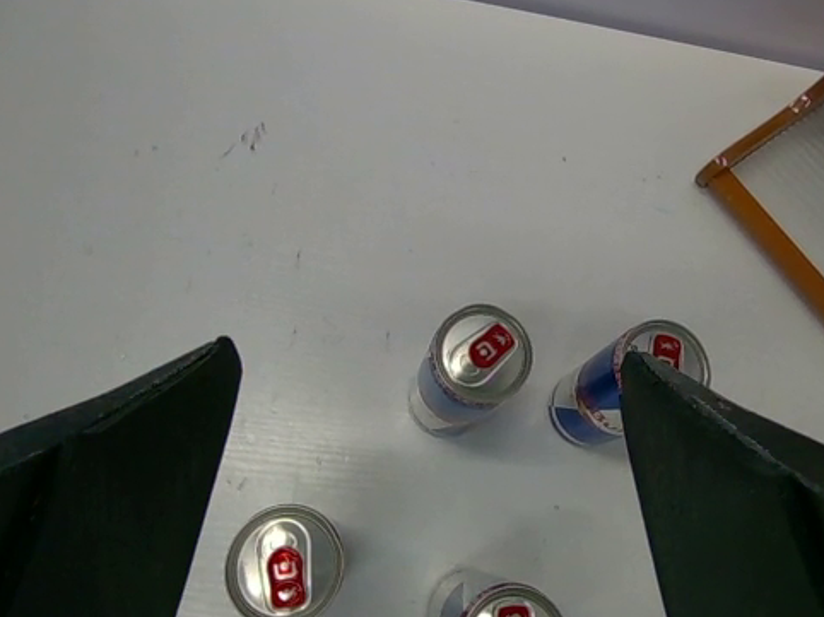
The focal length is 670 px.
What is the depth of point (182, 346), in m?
0.448
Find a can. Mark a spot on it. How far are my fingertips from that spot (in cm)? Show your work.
Where the fingertips would meet: at (427, 362), depth ≈ 14.9 cm
Can: at (288, 559), depth ≈ 29.2 cm
Ahead = object depth − fingertip depth = 29.2 − 14.9 = 14.3 cm
Right of the fingertips ≈ -6.7 cm
Down from the fingertips ≈ 10.4 cm
Distance = √(ahead² + right² + down²) = √(14.3² + (-6.7)² + 10.4²) = 18.9 cm
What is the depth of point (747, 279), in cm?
53.1
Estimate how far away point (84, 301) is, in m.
0.448
